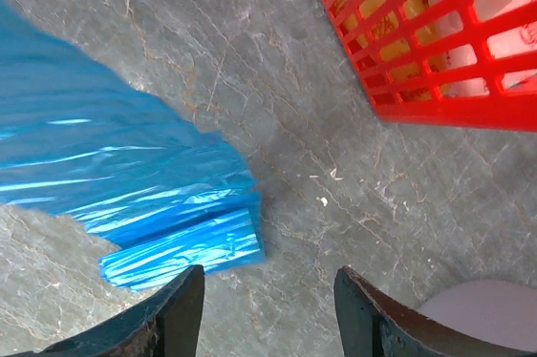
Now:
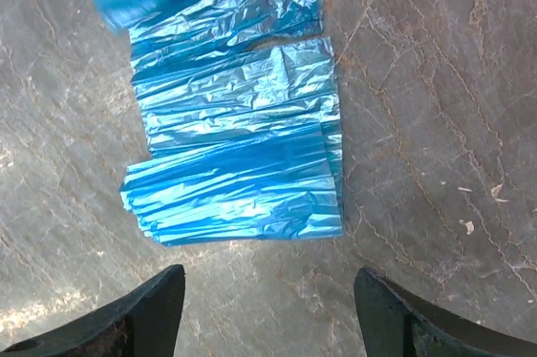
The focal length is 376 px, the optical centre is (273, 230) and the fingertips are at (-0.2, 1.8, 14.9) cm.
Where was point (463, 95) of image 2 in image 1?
[295, 116]
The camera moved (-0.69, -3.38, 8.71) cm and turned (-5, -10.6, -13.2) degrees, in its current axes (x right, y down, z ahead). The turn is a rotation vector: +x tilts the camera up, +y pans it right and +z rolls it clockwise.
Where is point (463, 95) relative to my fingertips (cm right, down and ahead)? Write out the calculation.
Same point in image 1: (295, 116)
Lens distortion: small
With the camera's turn undone = (295, 116) rotated by (5, 10.6, 13.2) degrees = (399, 91)
Disparity in x = 399 - 463 = -64 px
Pixels from centre = 399 - 273 = 126 px
Depth = (focal length × move right - pixels from centre × move ahead) / disparity = (376 × (-0.69) - 126 × 8.71) / (-64) = (-259.44 - 1097.46) / (-64) = -1356.9 / (-64) = 21.2 cm
Right of the camera ≈ 10.9 cm
Down from the camera ≈ -7.7 cm
From the fingertips = (right, down, depth) - fingertips = (10.9, -7.7, 21.2) - (-0.2, 1.8, 14.9) = (11.1, -9.5, 6.3) cm
Between the fingers? no
